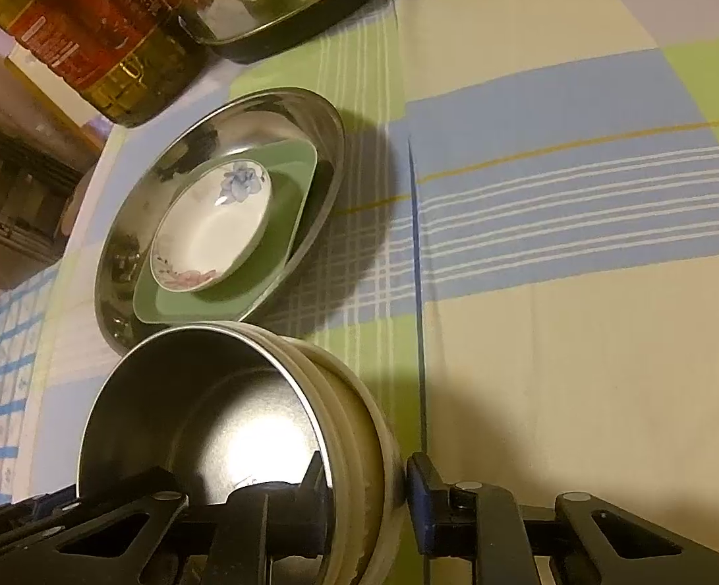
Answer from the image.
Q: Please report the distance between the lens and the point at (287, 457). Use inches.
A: 6.4
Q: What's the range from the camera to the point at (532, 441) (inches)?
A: 7.1
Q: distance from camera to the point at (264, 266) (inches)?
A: 11.6
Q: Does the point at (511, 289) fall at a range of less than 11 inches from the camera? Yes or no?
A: Yes
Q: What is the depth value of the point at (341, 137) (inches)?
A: 10.7
